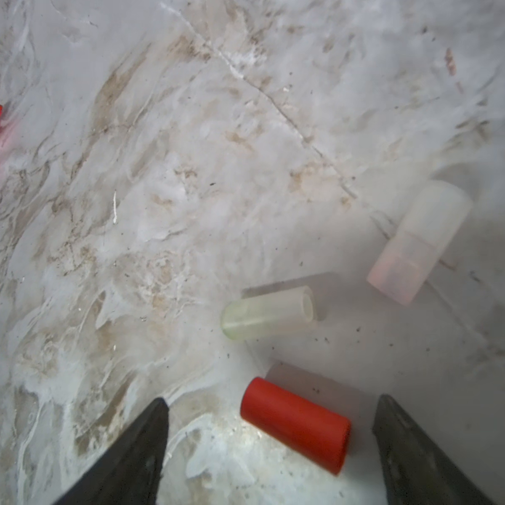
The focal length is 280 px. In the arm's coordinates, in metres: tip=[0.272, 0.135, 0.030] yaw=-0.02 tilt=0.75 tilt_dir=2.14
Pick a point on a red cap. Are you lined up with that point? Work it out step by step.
Red cap: at (296, 426)
Spot straight below the gripper: (282, 406)
Gap right in the image: about 0.006 m
Gap up in the image: about -0.005 m
Image right, in the arm's axes = (cos(yaw), sin(yaw)) = (cos(-0.02), sin(-0.02)) = (1.000, -0.020)
Image up, in the arm's axes = (-sin(yaw), cos(yaw)) = (0.020, 1.000)
Move = gap right * image right + gap up * image up = 0.006 * (1.000, -0.020) + (-0.005) * (0.020, 1.000) = (0.006, -0.005) m
New position = tip + move = (0.272, 0.135) + (0.006, -0.005) = (0.278, 0.130) m
Length of the move = sqrt(0.006^2 + (-0.005)^2) = 0.008 m
Lined up (within 0.02 m)? 0.008 < 0.02, so yes
